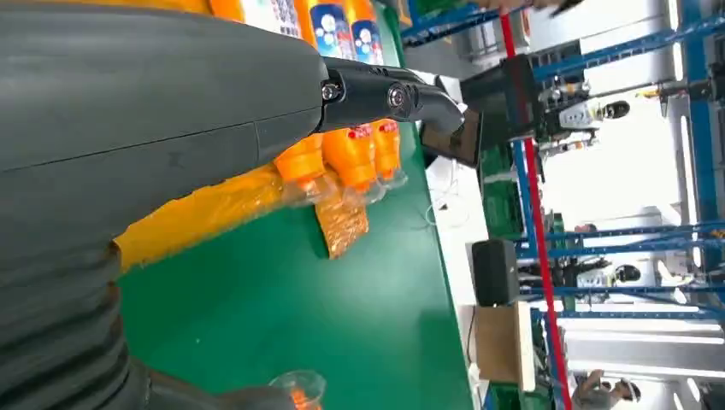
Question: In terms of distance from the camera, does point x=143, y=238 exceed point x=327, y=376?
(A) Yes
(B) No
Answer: (B)

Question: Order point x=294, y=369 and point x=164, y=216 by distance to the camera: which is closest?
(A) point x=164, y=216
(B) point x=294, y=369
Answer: (A)

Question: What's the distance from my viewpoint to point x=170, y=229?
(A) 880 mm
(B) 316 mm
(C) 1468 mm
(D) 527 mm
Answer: (B)

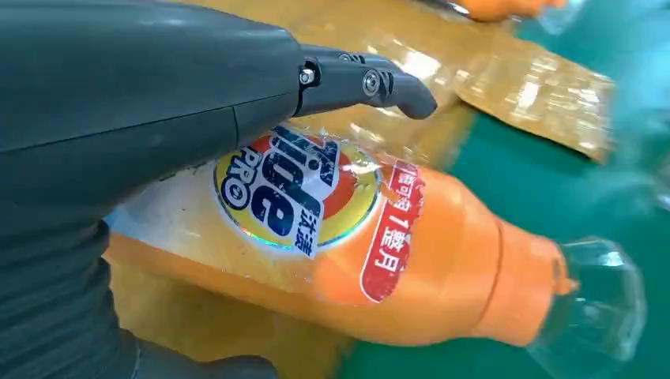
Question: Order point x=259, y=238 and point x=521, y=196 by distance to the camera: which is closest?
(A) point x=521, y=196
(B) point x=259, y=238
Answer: (B)

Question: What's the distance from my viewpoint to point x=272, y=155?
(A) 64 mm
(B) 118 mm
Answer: (B)

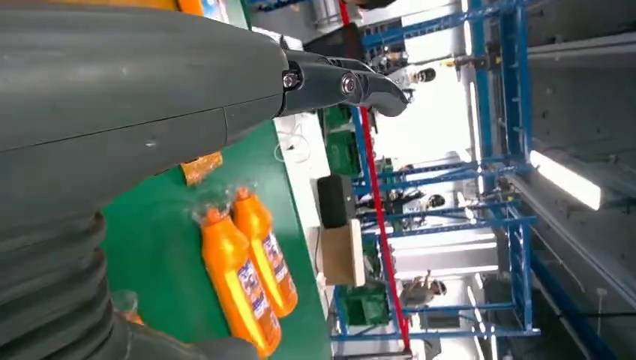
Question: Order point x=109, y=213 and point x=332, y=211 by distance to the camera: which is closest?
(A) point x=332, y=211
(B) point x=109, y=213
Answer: (B)

